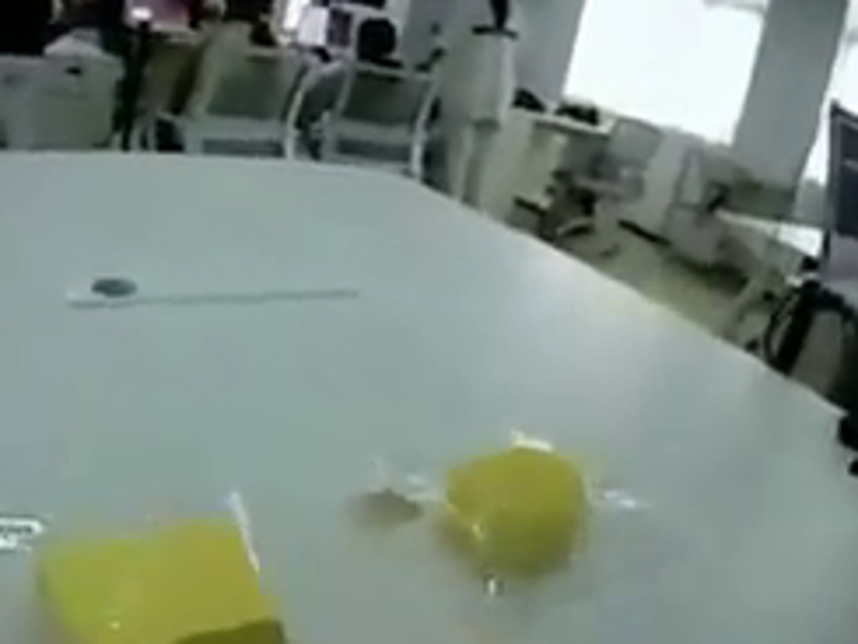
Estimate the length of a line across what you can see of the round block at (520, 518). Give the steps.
Real span ≈ 7.7 cm
Opposite edges: (487, 452), (547, 571)
Apparent span = √((547 - 487)² + (571 - 452)²) = 133 px
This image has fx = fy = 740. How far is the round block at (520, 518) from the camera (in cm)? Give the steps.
Depth = focal length · real span / apparent span = 740 · 7.7 / 133 = 42.8 cm
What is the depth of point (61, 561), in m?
0.278
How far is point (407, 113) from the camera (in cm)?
340.9
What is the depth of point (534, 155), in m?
4.733
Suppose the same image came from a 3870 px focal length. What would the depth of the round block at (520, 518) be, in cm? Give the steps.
Depth = focal length · real span / apparent span = 3870 · 7.7 / 133 = 224.1 cm
